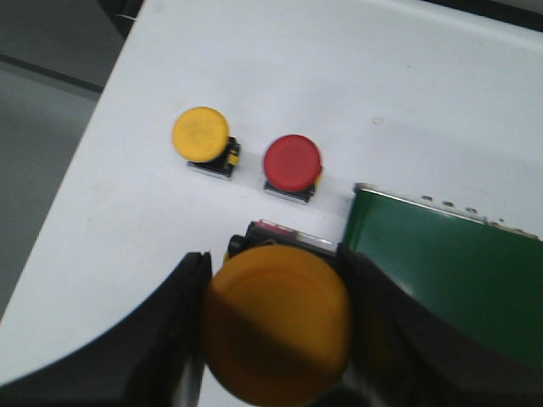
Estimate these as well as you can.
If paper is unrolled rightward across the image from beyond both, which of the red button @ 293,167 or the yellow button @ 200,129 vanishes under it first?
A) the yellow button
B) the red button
A)

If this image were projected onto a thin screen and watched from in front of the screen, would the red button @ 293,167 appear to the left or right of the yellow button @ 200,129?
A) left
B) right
B)

